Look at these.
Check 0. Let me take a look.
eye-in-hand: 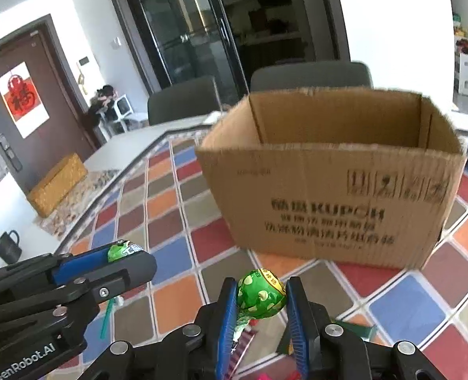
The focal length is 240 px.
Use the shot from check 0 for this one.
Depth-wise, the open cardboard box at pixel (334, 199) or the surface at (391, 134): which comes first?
The open cardboard box at pixel (334, 199).

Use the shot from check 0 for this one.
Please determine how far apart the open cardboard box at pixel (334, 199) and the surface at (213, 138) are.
13.2 centimetres.

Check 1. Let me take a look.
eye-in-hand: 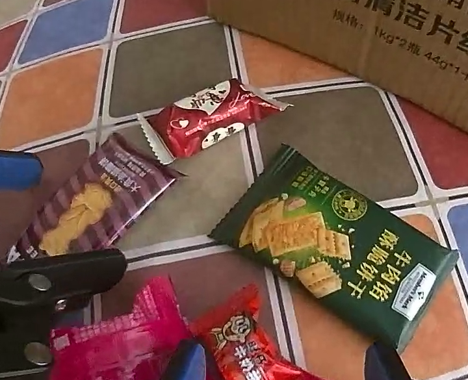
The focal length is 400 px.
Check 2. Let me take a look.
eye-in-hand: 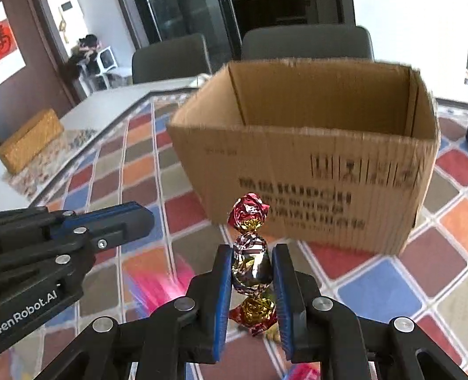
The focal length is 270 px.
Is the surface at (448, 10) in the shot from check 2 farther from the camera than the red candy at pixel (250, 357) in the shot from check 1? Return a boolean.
True

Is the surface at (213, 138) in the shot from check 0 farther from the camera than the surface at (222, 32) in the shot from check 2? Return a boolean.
False

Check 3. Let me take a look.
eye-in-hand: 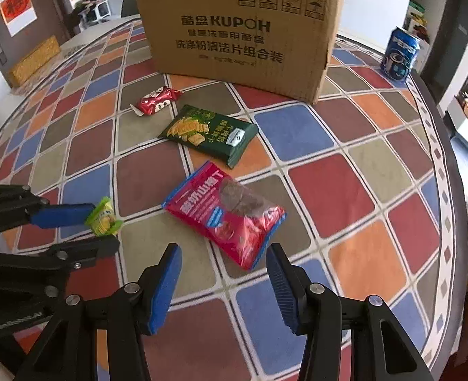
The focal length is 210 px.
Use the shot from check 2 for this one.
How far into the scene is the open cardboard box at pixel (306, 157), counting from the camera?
19.5 centimetres.

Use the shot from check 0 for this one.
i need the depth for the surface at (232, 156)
20.0 centimetres.

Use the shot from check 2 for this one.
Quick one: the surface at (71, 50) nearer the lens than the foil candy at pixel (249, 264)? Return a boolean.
False

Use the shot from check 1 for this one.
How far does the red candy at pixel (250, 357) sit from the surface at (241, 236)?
4.7 centimetres.

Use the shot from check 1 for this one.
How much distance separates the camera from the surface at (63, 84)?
22.0 centimetres.

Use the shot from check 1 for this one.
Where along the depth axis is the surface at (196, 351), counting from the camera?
10.7 centimetres.

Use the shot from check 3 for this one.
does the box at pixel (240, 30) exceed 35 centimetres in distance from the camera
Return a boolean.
False

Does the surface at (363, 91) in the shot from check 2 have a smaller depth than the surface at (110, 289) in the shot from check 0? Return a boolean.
False

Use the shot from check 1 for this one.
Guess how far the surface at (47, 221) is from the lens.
16.2 centimetres.

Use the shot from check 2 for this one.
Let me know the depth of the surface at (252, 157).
22.0 centimetres.

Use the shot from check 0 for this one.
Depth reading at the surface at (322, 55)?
129.6 centimetres.

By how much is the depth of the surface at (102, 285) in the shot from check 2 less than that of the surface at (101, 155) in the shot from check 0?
62.7 centimetres.

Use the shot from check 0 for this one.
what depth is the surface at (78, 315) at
6.8 centimetres.

